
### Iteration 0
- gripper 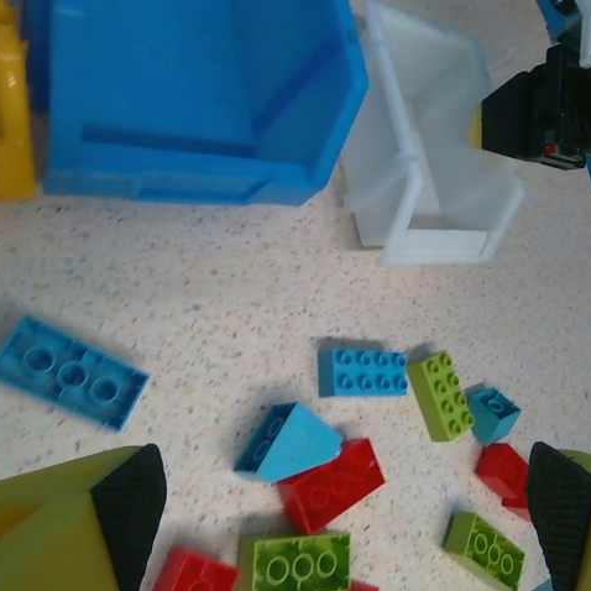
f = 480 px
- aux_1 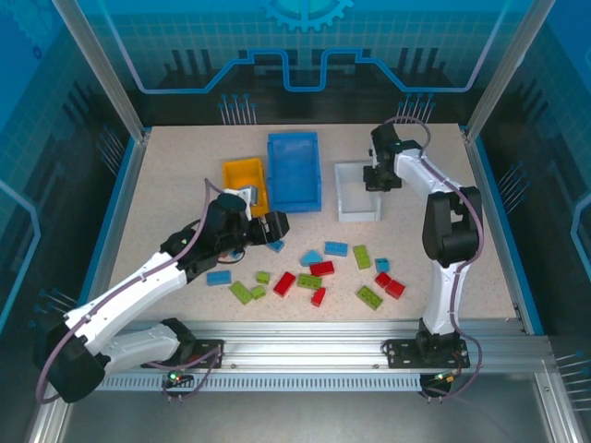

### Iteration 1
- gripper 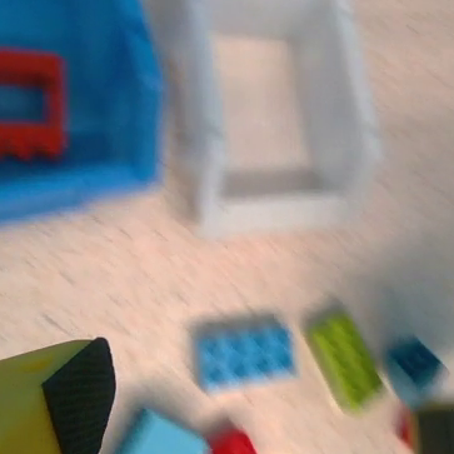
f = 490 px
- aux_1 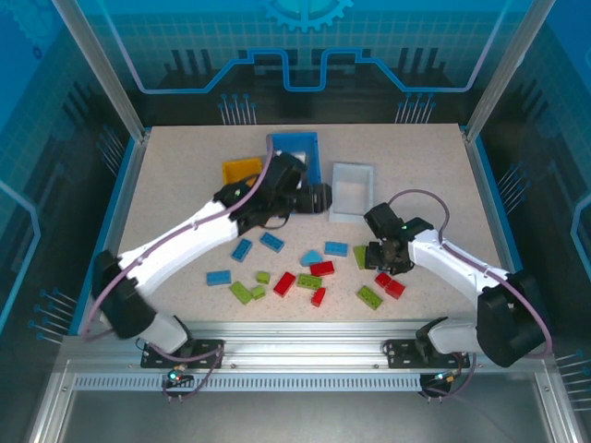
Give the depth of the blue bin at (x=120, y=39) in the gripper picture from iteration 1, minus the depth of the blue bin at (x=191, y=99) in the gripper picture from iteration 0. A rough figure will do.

-68 mm

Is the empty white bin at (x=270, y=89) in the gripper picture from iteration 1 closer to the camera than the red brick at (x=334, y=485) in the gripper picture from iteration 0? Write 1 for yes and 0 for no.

0

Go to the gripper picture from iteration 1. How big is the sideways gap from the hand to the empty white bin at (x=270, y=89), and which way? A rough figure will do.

17 mm left

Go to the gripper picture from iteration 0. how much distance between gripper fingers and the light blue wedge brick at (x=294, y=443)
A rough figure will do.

about 189 mm

